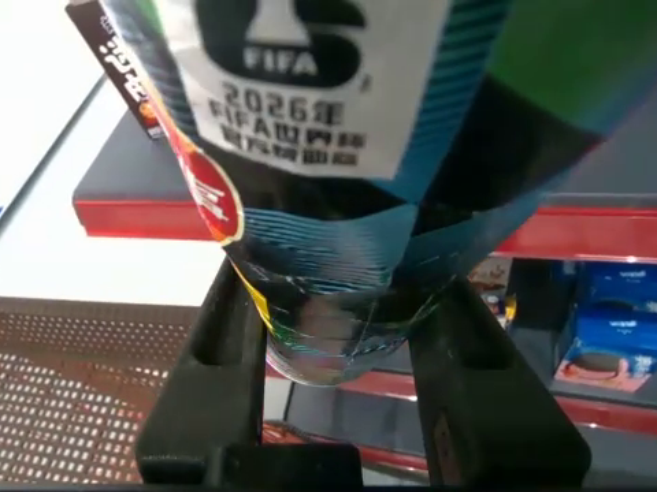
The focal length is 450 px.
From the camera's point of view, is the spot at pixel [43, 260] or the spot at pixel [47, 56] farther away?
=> the spot at pixel [47, 56]
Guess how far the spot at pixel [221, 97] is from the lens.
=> about 4.2 cm
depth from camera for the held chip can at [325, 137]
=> about 4.4 cm
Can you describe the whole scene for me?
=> Two black gripper fingers hold a shiny, multicolored container with FIFA and Chinese text on it, close to the camera. Behind it are dark gray shelves with red front edges, with blue packages on the right and a dark package at the upper left. A brownish perforated surface is visible at the lower left against a white background.
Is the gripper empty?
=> No, it's holding a container.
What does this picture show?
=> A black gripper holds a colorful, shiny container with a FIFA 2026 label in front of red-edged store shelves.
